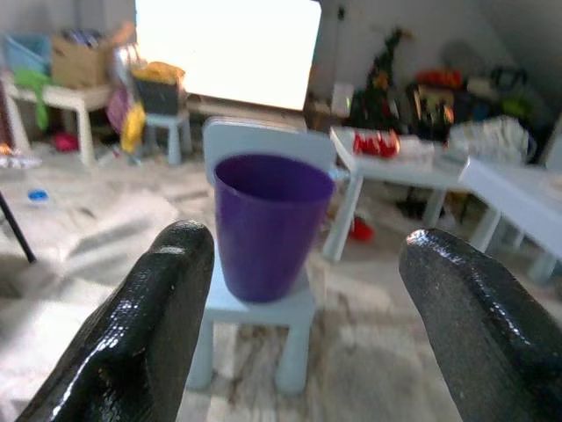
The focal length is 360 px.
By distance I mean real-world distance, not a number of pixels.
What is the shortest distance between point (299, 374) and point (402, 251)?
95.4 centimetres

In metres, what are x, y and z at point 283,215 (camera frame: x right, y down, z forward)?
(0.001, 0.017, 0.798)

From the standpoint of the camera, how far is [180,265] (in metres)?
0.074

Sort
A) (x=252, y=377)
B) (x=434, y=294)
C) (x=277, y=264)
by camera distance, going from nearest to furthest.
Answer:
(x=434, y=294) → (x=277, y=264) → (x=252, y=377)

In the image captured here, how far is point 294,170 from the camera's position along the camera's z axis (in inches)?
35.74

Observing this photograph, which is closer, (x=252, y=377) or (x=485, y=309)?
(x=485, y=309)

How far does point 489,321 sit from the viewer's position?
0.210 feet

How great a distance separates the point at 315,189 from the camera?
2.904 feet

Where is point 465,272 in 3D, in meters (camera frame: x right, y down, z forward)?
(0.038, 0.014, 0.074)

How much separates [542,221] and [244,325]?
91.0 cm

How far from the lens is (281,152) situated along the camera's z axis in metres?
0.989

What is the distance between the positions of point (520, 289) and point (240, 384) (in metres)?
1.037

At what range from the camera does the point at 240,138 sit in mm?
966

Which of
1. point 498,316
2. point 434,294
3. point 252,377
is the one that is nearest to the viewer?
point 498,316

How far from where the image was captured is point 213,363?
3.348 ft

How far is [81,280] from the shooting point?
4.030ft

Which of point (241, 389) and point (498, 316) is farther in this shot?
point (241, 389)

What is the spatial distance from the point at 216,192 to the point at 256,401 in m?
0.572

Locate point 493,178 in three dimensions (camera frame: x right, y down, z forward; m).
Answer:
(0.337, -0.047, 0.567)

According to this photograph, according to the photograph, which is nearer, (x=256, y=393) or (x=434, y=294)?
(x=434, y=294)

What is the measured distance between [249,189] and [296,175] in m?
0.125

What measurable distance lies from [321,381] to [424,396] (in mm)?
306

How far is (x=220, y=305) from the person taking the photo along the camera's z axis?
853 mm
